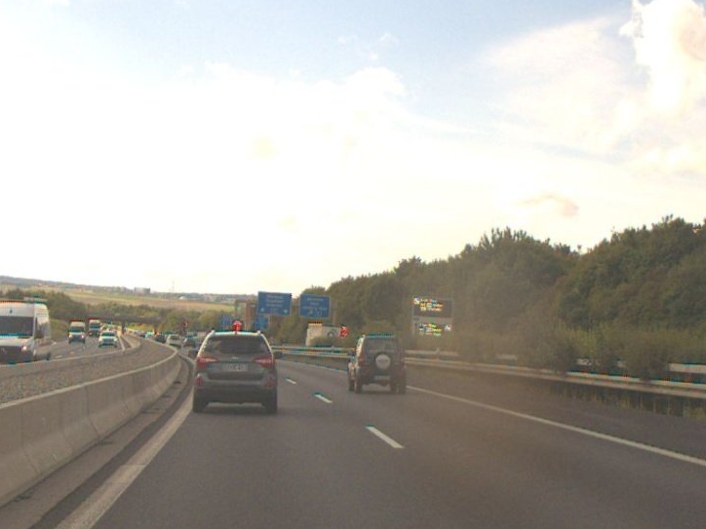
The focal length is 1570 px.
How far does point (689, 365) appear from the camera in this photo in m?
37.7

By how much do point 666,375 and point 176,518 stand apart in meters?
27.5

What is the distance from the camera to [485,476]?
18446 millimetres

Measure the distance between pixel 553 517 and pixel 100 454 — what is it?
9119 millimetres

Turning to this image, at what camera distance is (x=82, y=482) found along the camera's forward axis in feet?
56.7

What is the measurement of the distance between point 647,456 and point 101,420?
8586 mm

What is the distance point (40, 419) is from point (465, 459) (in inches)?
233

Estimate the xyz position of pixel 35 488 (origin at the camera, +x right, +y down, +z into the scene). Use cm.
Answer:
(-334, 225, 1639)

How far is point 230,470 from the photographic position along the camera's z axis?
18829 millimetres

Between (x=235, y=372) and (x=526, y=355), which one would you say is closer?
(x=235, y=372)

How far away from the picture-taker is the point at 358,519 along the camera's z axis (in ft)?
44.7

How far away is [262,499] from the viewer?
15433 millimetres

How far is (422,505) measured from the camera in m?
15.0

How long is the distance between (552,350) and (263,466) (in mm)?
31534

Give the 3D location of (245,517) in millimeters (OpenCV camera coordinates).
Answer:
(-954, 2134, 13808)

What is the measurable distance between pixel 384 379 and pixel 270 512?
111 feet

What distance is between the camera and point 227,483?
1676 cm

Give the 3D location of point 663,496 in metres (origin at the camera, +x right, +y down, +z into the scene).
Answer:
(3.19, 2.28, 16.23)

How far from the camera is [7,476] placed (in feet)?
49.7
